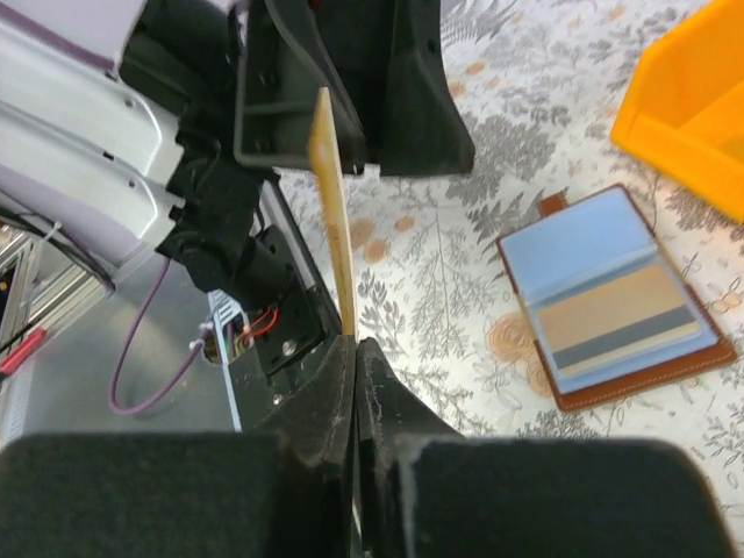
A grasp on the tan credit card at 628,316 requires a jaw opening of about 52 millimetres.
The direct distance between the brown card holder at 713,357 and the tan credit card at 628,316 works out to 51 millimetres.
